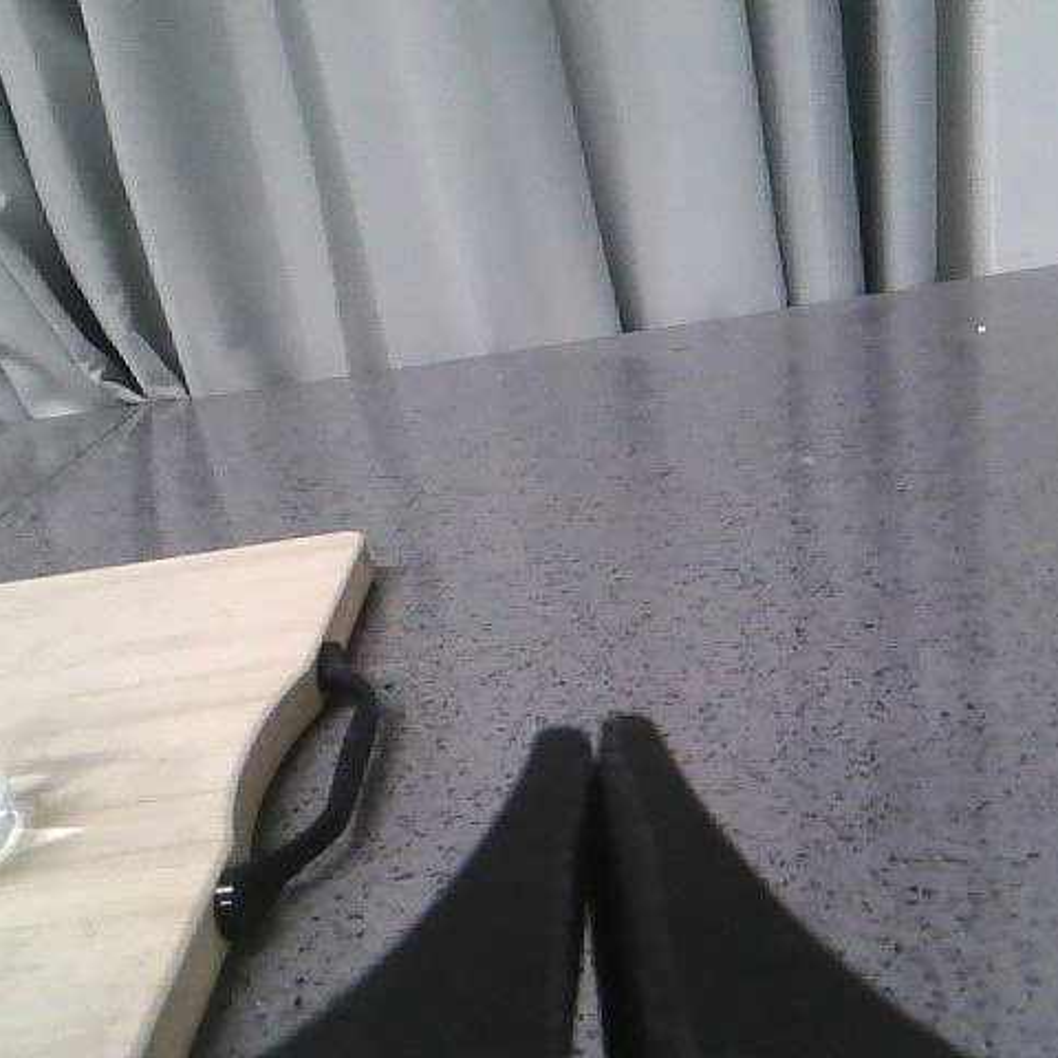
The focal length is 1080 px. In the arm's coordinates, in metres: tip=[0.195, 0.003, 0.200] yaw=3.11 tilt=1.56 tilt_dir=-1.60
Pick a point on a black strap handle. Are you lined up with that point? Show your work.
Black strap handle: pixel (349, 781)
Where the gripper would land, going straight down: below the image
Error right in the image ≈ -0.075 m
Error up in the image ≈ 0.131 m
Image right, in the arm's axes = (cos(yaw), sin(yaw)) = (cos(3.11), sin(3.11)) = (-1.000, 0.032)
Image up, in the arm's axes = (-sin(yaw), cos(yaw)) = (-0.032, -1.000)
Move = error right × image right + error up × image up = -0.075 × (-1.000, 0.032) + 0.131 × (-0.032, -1.000) = (0.071, -0.133) m
Target = tip + move = (0.195, 0.003) + (0.071, -0.133) = (0.266, -0.130) m
Length of the move = √(0.071² + (-0.133)²) = 0.151 m
Lined up (within 0.02 m)? 0.151 ≥ 0.02, so no
